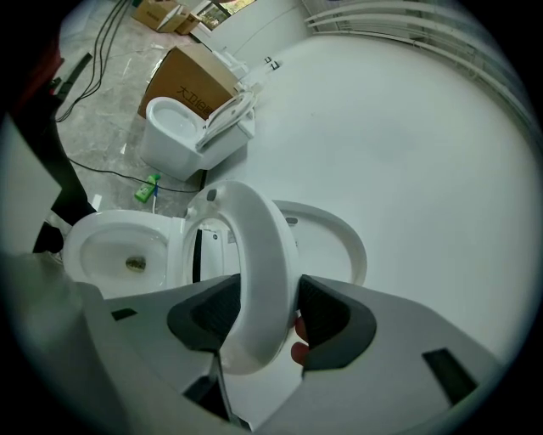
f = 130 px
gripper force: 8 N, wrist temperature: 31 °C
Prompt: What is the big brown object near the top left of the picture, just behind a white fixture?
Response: It is a cardboard box.

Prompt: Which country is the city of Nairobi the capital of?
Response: Kenya

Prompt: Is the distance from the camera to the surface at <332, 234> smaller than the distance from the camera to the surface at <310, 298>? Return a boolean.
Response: False

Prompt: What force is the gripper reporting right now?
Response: The gripper is reporting a force of 8 N.

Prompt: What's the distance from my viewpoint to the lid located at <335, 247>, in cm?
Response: 32.7 centimetres.

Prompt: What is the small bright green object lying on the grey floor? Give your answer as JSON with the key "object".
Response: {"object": "bottle"}

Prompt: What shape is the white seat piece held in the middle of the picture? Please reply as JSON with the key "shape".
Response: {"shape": "oval ring"}

